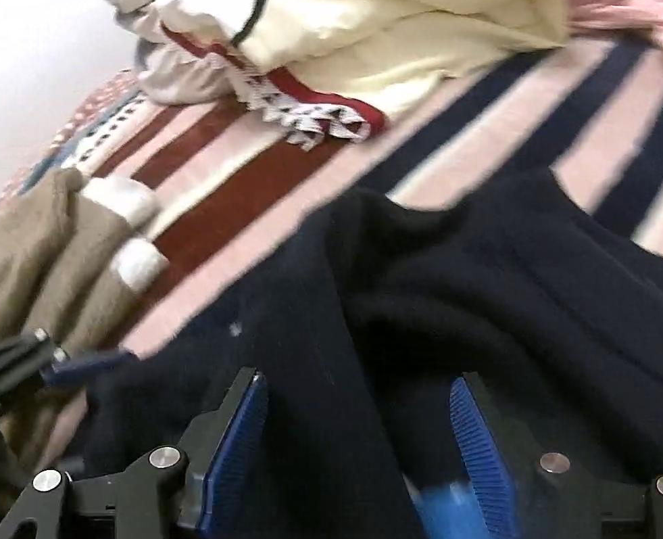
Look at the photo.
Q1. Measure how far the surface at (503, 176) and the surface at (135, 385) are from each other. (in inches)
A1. 8.9 in

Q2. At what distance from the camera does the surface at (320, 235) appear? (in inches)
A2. 6.3 in

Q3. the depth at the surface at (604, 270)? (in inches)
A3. 5.4 in

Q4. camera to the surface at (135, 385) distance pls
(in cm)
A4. 17.3 cm

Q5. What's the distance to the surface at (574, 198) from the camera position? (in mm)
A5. 196 mm

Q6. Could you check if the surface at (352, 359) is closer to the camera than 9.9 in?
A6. yes

